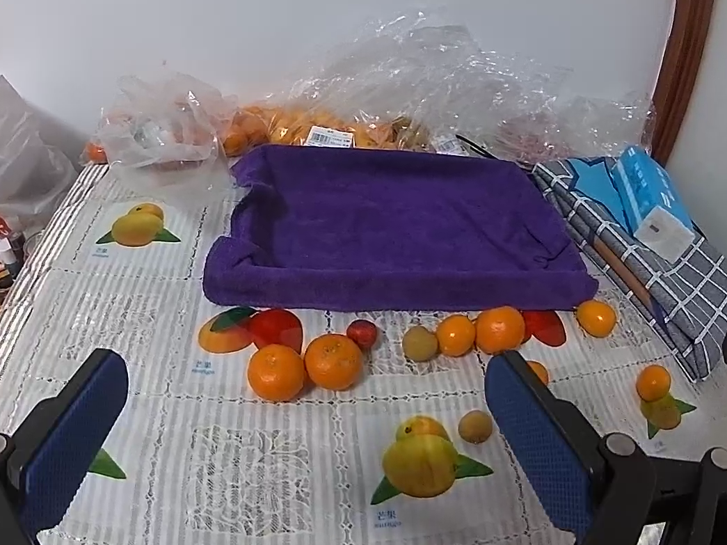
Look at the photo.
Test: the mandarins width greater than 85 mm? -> No
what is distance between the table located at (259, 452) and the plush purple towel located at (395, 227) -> Around 269 mm
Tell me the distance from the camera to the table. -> Around 254 mm
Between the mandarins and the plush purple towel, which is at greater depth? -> The plush purple towel
